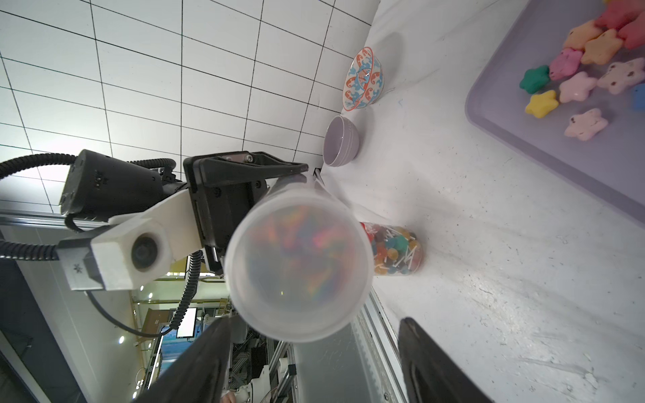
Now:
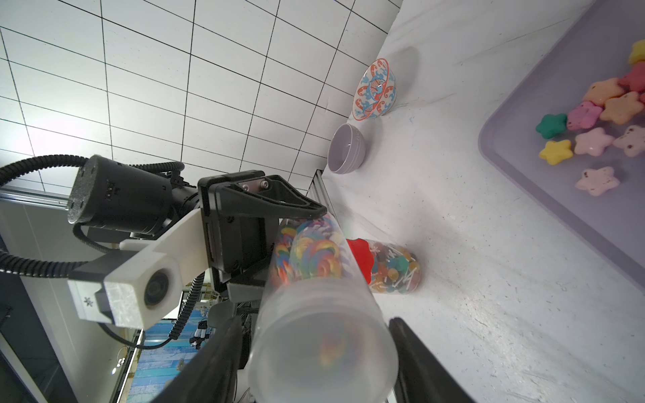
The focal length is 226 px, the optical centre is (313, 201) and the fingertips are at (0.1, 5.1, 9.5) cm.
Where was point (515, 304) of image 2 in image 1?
[518, 266]
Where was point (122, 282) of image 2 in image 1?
[108, 241]
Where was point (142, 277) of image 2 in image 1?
[128, 236]
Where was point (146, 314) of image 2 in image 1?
[135, 273]
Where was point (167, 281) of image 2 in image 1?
[156, 247]
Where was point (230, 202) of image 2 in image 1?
[214, 172]
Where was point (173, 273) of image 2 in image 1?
[161, 239]
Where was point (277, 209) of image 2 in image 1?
[260, 170]
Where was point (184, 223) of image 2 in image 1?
[172, 198]
